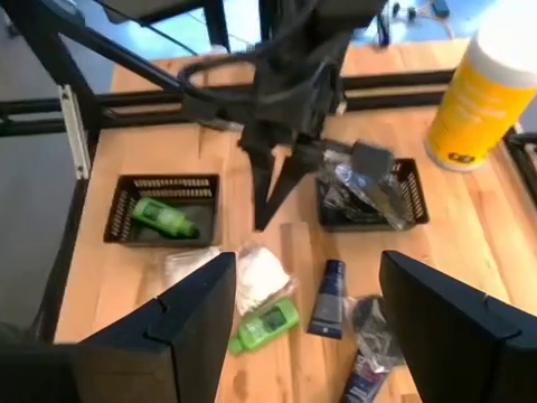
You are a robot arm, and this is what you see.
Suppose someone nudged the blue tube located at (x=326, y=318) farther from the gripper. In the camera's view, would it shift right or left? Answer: Right
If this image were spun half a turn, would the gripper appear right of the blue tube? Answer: Yes
